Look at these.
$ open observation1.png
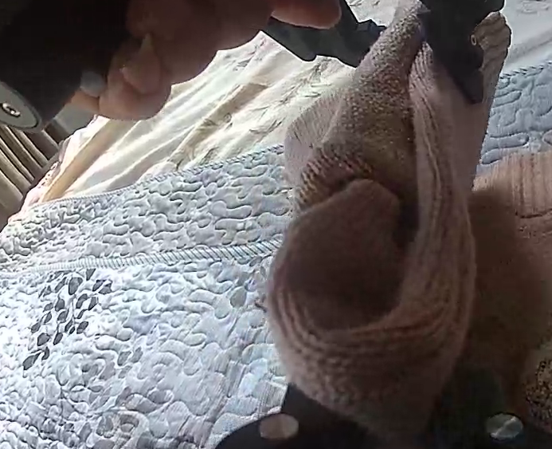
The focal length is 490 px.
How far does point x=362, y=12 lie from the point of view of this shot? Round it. The depth of point x=362, y=12 is 77 cm.
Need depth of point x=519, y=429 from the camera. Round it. Judging by eye, point x=519, y=429 is 7 cm from the camera.
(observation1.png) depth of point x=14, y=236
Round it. Along the camera's viewing axis, point x=14, y=236 is 86 cm out.
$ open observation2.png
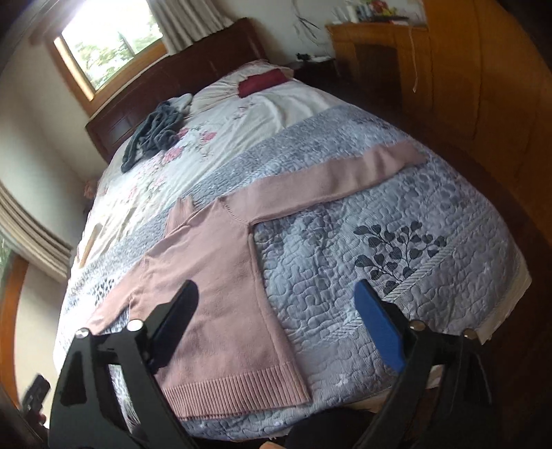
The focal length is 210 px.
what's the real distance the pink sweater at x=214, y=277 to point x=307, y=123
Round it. The 3D distance between the pink sweater at x=214, y=277 and point x=307, y=123 comes to 58 cm.
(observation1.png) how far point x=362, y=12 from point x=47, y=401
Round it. Measured point to point, point x=362, y=12 and point x=47, y=401 are 73 cm apart.
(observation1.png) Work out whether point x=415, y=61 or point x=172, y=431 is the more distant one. Out of point x=415, y=61 and point x=172, y=431, the one further from the camera is point x=172, y=431.
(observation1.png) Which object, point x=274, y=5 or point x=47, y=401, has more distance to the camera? Of point x=274, y=5 and point x=47, y=401, the one with the larger depth is point x=47, y=401.
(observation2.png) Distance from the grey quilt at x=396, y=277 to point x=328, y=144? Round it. The straight-line distance between point x=328, y=144 and the grey quilt at x=396, y=277 is 40 cm.
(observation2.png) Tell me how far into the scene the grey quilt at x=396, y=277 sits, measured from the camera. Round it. In camera coordinates, the grey quilt at x=396, y=277 has a depth of 30 cm.
